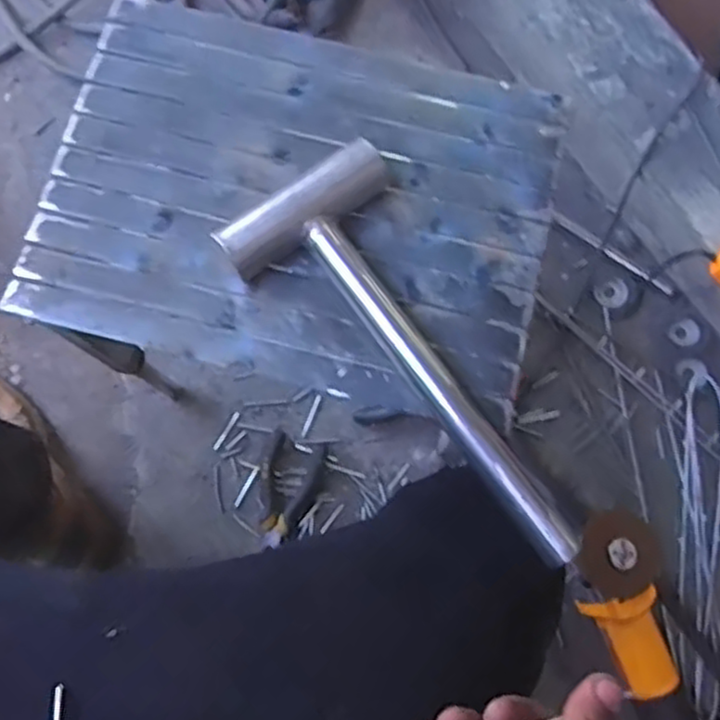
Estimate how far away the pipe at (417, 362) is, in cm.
46.2
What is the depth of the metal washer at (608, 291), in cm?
89.5
